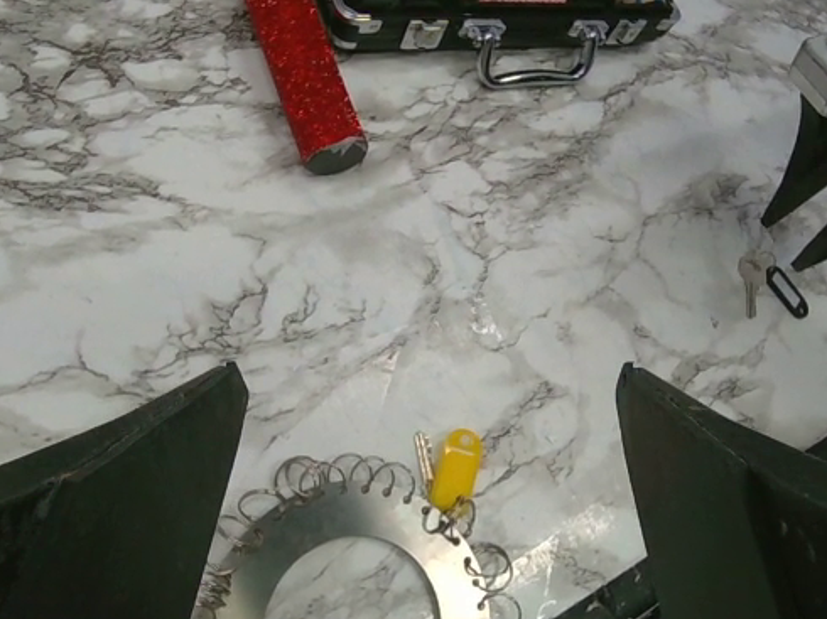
**In the approach direction, what's the distance between the fingertips and the yellow tag @ [461, 449], in cm? Return JSON.**
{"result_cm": 8.5}

**Am I, at my fingertips, closer than 70 centimeters to the small silver key @ [753, 267]? Return JSON.**
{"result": true}

